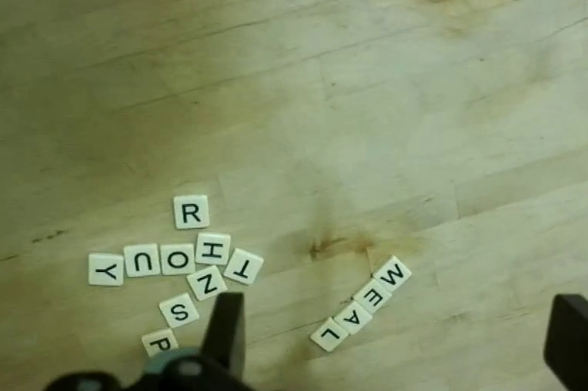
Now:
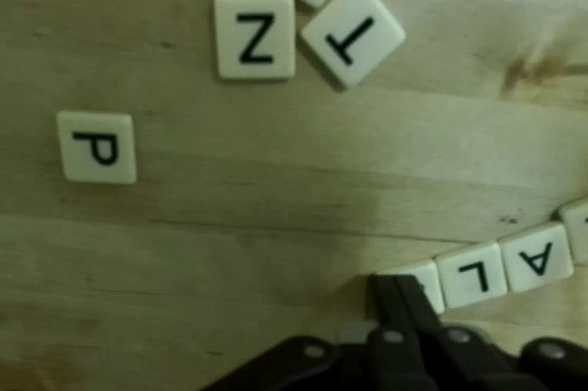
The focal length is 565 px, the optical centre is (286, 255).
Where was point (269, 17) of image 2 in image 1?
[209, 275]
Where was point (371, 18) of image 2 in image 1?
[247, 260]
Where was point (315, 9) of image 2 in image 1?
[226, 265]
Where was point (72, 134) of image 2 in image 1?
[149, 343]
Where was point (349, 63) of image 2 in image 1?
[246, 277]
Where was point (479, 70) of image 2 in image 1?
[298, 256]
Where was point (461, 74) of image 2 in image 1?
[292, 260]
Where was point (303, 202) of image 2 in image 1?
[252, 330]
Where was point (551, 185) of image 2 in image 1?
[352, 282]
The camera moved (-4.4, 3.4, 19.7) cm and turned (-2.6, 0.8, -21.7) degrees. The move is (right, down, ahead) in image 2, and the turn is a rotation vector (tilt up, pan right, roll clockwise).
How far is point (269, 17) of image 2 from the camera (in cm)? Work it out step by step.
In image 1: (209, 275)
Lens distortion: small
Corrected for the turn = (209, 275) rotated by (2.6, -0.8, 21.7) degrees = (204, 219)
Shift in y = 219 - 17 = 202 px
Pixels from centre = 219 - 255 = -36 px
Depth = (focal length * move down - pixels from centre * move ahead) / shift = (565 * 3.4 - (-36) * 19.7) / 202 = (1921 - (-709.2)) / 202 = 2630.2 / 202 = 13.0 cm
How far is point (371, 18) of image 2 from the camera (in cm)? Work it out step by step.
In image 1: (247, 260)
Lens distortion: small
Corrected for the turn = (247, 260) rotated by (2.6, -0.8, 21.7) degrees = (245, 219)
Shift in y = 219 - 18 = 201 px
Pixels from centre = 219 - 255 = -36 px
Depth = (focal length * move down - pixels from centre * move ahead) / shift = (565 * 3.4 - (-36) * 19.7) / 201 = (1921 - (-709.2)) / 201 = 2630.2 / 201 = 13.1 cm
